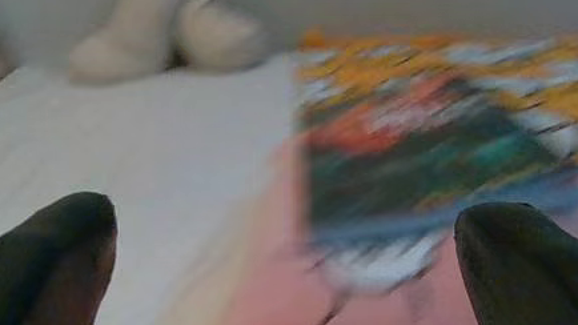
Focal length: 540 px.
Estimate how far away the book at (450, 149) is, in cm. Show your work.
Real span ≈ 14.1 cm
Edge pixels: (302, 160), (541, 143)
Apparent span = √((541 - 302)² + (160 - 143)²) = 240 px
Distance from the camera = focal length × real span / apparent span = 540 × 14.1 / 240 = 31.7 cm
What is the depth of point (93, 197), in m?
0.10
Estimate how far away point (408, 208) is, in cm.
27.5
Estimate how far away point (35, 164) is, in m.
0.79
